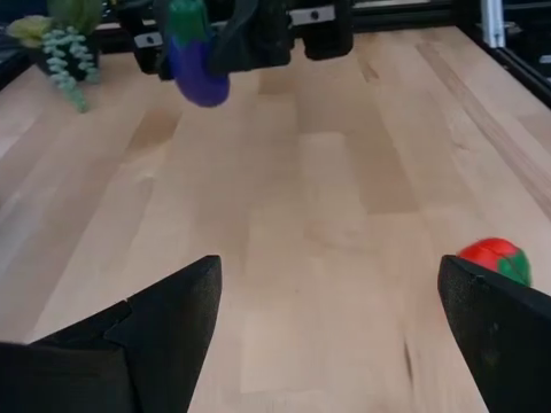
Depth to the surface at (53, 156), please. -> 0.411 m
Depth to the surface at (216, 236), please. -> 0.299 m
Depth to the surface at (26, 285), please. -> 0.280 m
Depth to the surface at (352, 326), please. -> 0.229 m
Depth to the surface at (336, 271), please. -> 0.262 m
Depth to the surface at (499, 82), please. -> 0.454 m
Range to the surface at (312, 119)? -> 0.420 m
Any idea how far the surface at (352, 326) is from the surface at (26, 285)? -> 0.238 m
